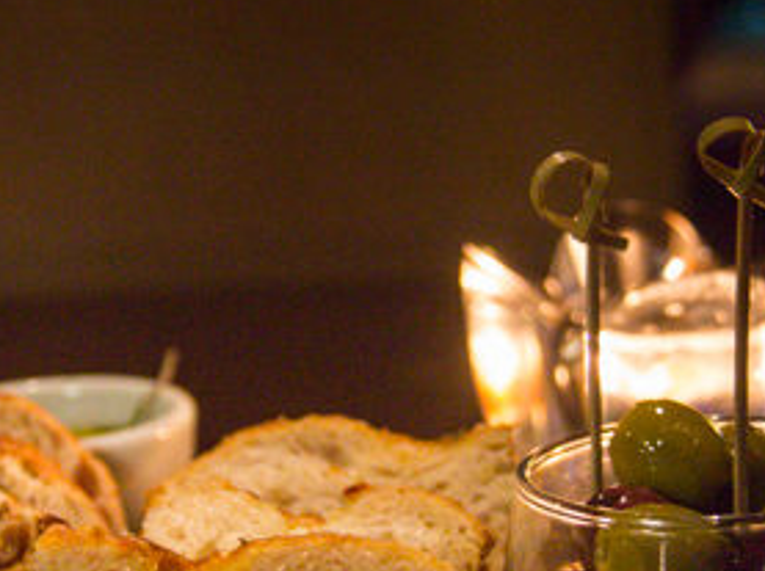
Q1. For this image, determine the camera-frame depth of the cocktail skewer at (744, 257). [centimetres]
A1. Looks like 49.2 cm.

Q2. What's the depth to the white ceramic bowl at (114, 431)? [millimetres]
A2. 718 mm, roughly.

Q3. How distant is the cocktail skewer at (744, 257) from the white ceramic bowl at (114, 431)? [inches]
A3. The distance is about 10.6 in.

